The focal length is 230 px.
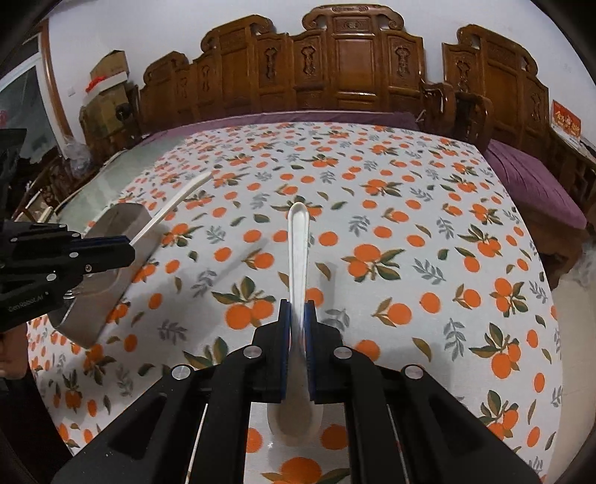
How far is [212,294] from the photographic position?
0.22 m

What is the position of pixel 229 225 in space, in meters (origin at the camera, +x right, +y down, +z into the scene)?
(-0.086, -0.033, 0.284)

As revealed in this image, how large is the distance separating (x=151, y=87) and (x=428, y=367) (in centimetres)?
221.7

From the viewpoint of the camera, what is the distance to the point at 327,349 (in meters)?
0.09

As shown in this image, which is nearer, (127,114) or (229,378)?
(229,378)

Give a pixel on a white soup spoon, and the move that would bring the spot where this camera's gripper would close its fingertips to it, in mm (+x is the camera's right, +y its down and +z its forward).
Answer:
(298, 238), offset (0, -44, 14)

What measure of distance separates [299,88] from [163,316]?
1.24 metres

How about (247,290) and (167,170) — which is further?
(167,170)

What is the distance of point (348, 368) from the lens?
0.233ft

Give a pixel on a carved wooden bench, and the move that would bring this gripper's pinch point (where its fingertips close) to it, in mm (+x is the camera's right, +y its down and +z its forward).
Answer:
[353, 75], offset (284, -918, 741)

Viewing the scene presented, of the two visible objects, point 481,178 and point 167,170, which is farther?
point 167,170

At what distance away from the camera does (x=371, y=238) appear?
0.24m

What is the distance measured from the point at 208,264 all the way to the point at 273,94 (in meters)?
1.21

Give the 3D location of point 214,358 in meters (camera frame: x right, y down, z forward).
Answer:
(-0.069, 0.091, 0.171)

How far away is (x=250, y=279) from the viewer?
223 mm

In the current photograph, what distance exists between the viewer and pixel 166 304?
0.21m

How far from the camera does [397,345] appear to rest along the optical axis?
160 mm

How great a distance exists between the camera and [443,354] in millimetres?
145

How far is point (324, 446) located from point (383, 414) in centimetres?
11.4
